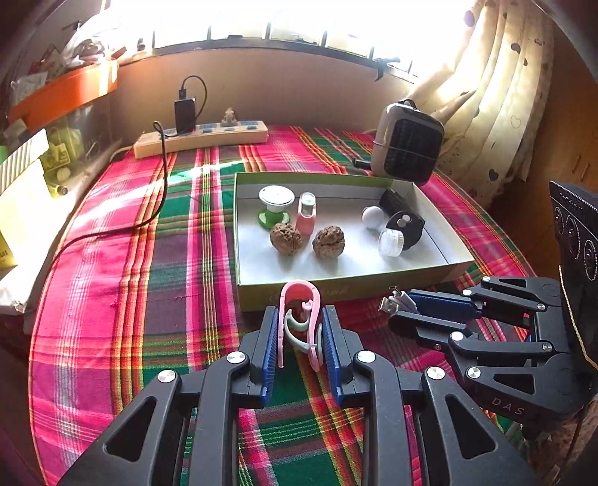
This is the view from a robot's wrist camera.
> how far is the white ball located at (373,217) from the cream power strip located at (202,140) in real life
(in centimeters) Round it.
32 cm
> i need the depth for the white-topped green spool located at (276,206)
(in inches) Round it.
8 in
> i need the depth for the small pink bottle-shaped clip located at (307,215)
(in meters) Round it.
0.23 m
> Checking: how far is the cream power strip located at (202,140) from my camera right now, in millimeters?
346 mm
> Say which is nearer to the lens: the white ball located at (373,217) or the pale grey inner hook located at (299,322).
The pale grey inner hook
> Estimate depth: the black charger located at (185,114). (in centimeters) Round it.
32 cm
